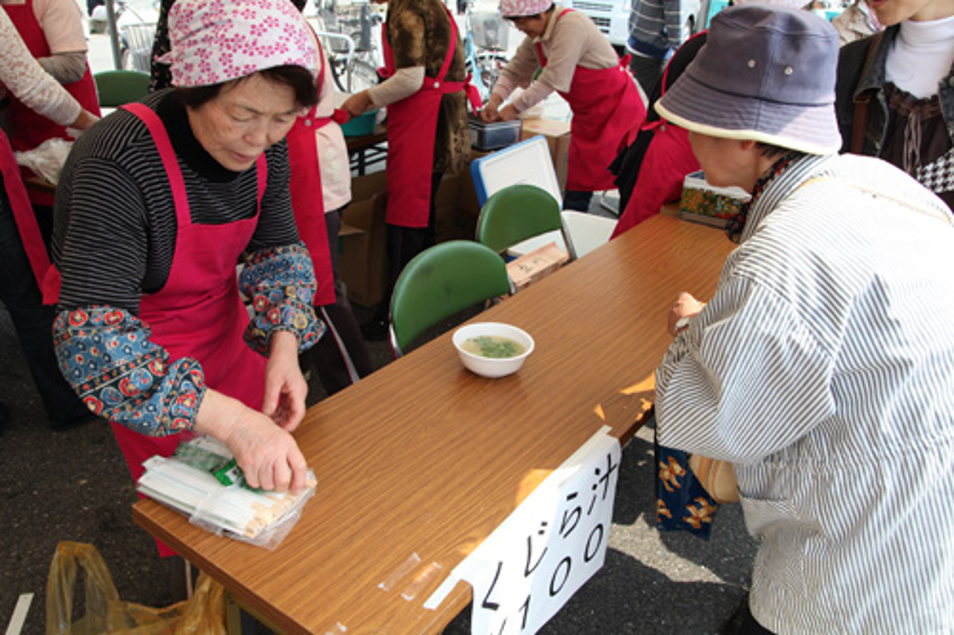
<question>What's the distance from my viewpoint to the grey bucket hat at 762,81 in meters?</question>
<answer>It's 1.25 m away.</answer>
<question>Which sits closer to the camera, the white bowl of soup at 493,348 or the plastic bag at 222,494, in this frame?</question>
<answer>The plastic bag is closer.</answer>
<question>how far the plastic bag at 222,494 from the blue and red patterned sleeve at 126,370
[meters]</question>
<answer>About 0.23 m.</answer>
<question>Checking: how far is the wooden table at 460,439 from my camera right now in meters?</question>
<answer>Around 1.54 m.</answer>
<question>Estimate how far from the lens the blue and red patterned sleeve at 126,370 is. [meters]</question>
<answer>It's about 1.29 m away.</answer>
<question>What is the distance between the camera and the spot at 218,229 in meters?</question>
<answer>Estimated at 1.49 m.</answer>
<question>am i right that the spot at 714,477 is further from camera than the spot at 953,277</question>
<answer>yes</answer>
